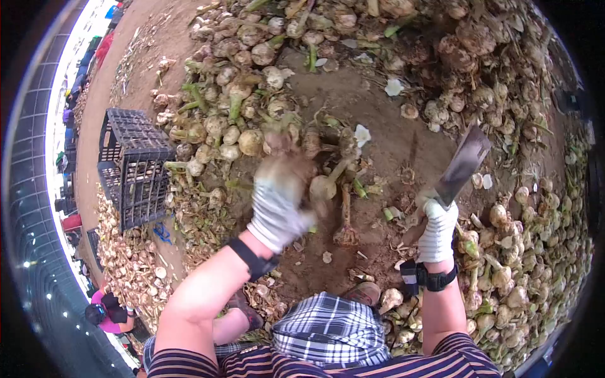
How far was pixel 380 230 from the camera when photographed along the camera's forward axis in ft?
1.336

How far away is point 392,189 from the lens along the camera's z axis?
0.385 metres

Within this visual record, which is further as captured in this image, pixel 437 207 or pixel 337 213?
pixel 337 213

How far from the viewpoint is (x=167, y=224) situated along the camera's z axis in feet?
2.120

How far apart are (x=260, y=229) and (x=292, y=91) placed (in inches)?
12.66

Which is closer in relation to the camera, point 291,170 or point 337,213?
point 291,170

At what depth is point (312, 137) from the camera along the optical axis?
0.372 metres

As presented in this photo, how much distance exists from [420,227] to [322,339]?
23.9 cm

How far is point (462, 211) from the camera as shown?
33.5 cm

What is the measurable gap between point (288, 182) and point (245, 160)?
26.7 centimetres

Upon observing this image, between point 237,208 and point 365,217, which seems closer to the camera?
point 365,217

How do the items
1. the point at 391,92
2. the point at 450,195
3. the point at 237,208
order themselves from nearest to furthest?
1. the point at 450,195
2. the point at 391,92
3. the point at 237,208

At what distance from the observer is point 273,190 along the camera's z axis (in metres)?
0.275

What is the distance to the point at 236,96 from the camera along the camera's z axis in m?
0.363

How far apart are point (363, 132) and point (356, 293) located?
375 millimetres

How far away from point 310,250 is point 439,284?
0.310m

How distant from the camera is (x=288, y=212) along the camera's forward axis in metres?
0.275

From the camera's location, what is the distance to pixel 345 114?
1.279ft

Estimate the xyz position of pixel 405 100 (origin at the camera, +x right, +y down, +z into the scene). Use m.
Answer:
(0.216, -0.203, 0.342)

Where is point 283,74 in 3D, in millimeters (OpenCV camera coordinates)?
(-49, -285, 397)

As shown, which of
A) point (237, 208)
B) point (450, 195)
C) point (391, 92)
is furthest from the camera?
point (237, 208)

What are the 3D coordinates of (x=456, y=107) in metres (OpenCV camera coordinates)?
(0.328, -0.188, 0.290)

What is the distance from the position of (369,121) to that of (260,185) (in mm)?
260
